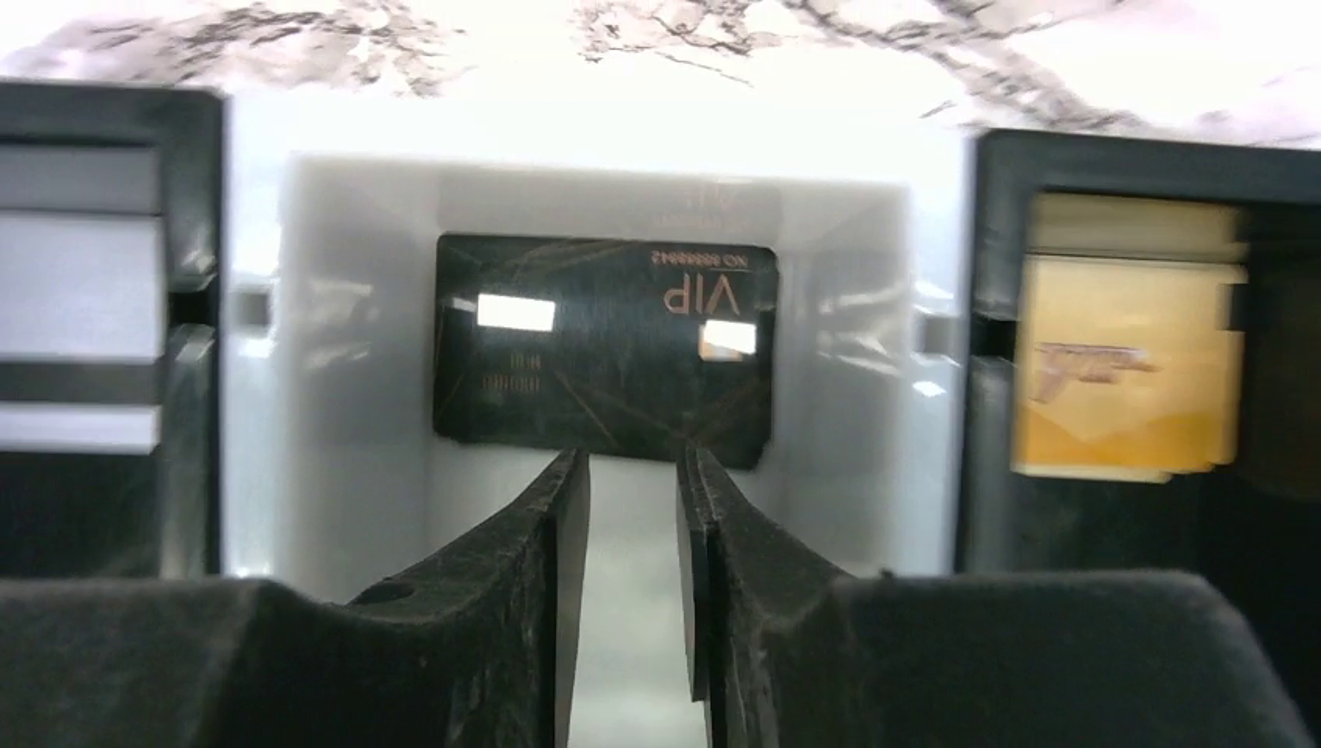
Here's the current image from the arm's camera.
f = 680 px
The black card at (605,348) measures 5.8 centimeters across.
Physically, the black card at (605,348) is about 9.1 centimeters in length.
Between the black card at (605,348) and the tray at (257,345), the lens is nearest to the tray.
